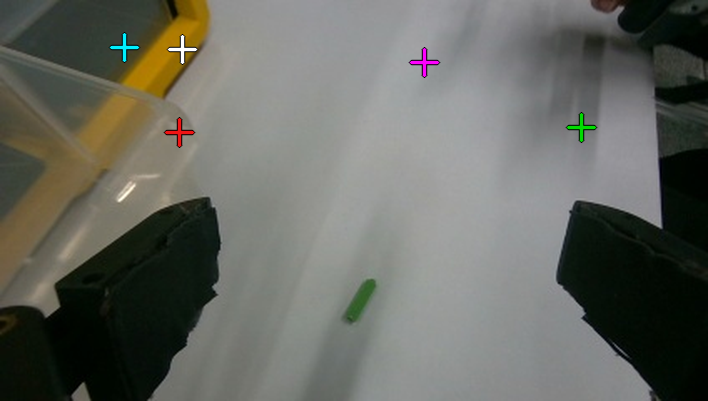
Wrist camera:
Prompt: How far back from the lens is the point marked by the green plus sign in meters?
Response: About 0.272 m

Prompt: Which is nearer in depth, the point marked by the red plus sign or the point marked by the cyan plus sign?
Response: The point marked by the red plus sign

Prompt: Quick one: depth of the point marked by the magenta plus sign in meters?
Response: About 0.286 m

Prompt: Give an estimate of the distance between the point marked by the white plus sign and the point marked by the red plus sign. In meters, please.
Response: About 0.154 m

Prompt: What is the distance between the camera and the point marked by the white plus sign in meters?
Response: About 0.243 m

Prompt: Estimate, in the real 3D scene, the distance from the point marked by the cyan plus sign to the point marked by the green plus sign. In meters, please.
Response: About 0.316 m

